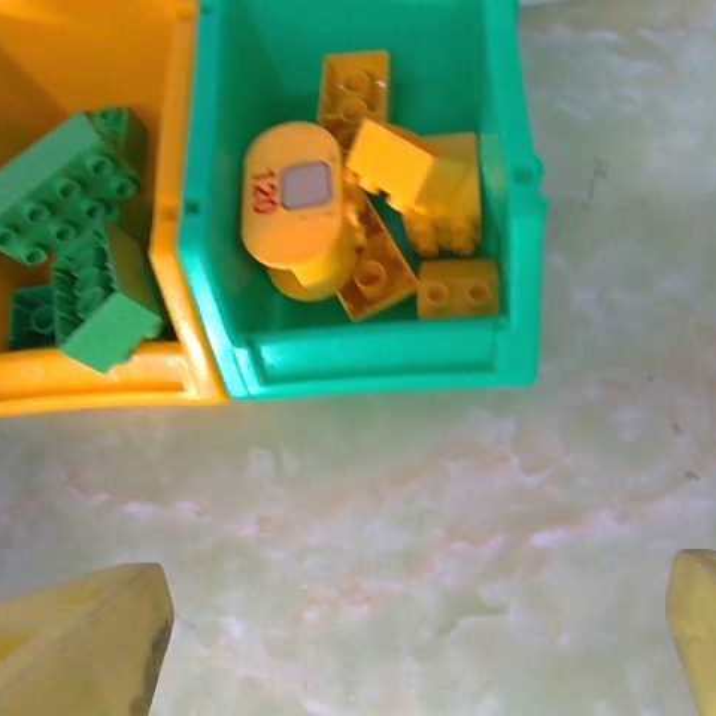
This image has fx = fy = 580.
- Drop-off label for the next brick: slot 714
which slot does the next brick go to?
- Slot 714
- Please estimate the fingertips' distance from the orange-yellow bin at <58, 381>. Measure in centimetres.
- Around 20.5 centimetres to the orange-yellow bin at <58, 381>.
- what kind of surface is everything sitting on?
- A pale, marble-look surface with greenish and pinkish veining.
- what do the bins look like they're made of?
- Glossy plastic
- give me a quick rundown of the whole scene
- Two open bins sit side by side, an orange one holding green toy bricks and a teal-green one holding yellow-orange toy bricks. One rounded yellow piece in the teal bin has 120 printed in red next to a grey square. Two yellowish gripper fingers show at the bottom corners.
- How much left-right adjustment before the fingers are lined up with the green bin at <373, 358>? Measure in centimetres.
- Something like 1.4 centimetres left.
